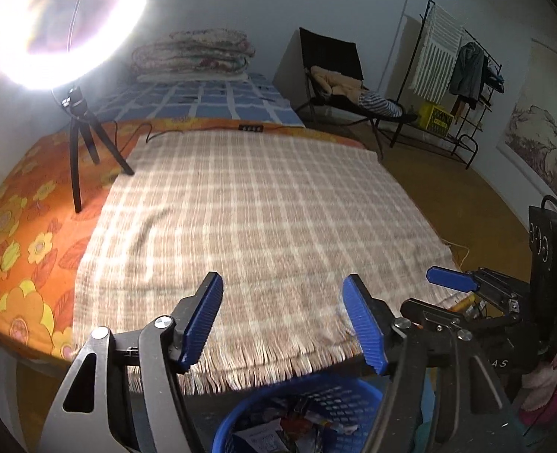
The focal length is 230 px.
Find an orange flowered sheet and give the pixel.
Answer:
[27, 244]

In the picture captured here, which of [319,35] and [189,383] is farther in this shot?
[319,35]

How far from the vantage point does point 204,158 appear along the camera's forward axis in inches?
16.96

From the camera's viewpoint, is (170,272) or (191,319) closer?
(191,319)

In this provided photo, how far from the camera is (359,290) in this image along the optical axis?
4.05 inches

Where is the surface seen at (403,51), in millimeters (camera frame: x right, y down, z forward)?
(1208, -1681, 1479)

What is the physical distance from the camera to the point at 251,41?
1.302 metres

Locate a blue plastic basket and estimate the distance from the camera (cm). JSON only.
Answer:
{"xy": [342, 399], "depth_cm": 28.6}

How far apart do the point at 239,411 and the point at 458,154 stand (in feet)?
11.072

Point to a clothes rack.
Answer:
(421, 29)

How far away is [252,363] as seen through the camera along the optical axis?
0.203 meters

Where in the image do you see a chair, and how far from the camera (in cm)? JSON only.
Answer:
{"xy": [331, 53], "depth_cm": 135.7}

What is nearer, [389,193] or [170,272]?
[170,272]

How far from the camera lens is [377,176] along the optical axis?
1.814 ft

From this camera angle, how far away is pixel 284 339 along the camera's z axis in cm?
23.0

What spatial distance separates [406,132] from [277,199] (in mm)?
2416

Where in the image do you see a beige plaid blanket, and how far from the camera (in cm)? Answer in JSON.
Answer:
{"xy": [266, 214], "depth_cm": 35.6}

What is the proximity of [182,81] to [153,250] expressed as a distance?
1193 millimetres

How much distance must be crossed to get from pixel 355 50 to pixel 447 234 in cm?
159.3

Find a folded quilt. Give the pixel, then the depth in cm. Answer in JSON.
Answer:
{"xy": [193, 50], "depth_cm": 92.3}

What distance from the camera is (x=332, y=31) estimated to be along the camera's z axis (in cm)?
133.3

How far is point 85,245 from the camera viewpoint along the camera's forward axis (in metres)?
0.244

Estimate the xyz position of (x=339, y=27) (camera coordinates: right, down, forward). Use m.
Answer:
(0.495, -1.632, 1.302)
